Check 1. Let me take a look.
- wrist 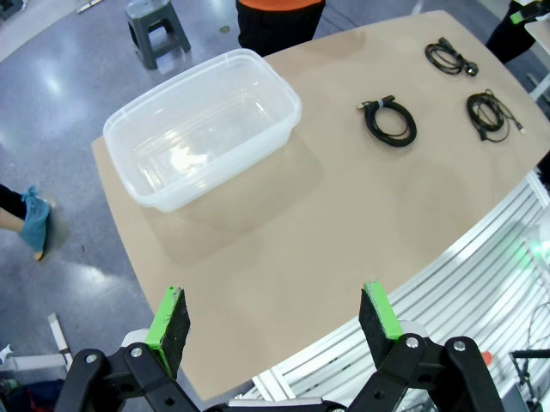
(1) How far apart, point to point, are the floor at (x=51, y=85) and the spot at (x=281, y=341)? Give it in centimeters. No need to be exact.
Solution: 252 cm
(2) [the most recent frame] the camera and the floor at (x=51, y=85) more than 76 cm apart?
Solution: Yes
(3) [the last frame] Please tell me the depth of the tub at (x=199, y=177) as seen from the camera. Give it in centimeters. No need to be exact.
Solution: 48 cm
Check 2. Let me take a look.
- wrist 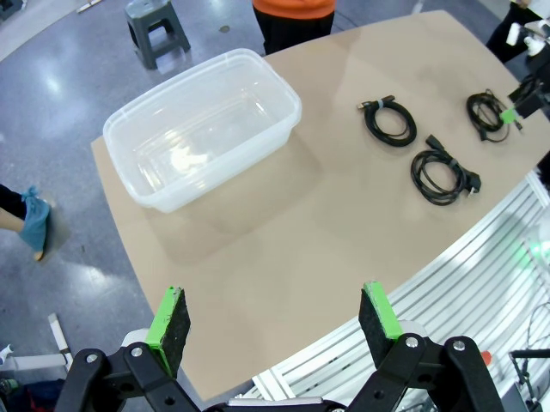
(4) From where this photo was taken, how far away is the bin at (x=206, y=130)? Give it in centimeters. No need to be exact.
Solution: 62 cm
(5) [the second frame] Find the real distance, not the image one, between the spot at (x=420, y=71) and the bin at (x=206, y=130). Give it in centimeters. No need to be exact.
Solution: 57 cm
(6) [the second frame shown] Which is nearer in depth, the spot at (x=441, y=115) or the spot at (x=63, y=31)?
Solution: The spot at (x=441, y=115)
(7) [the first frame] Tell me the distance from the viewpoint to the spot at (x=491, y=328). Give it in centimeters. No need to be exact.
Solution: 63 cm
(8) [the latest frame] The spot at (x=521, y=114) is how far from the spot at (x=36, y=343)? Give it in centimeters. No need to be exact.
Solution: 216 cm
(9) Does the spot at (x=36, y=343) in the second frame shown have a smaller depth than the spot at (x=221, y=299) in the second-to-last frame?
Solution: No
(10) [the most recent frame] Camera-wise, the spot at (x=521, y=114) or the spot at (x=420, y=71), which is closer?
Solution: The spot at (x=521, y=114)
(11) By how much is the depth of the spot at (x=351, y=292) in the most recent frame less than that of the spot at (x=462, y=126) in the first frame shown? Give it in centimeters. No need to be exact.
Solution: 12 cm
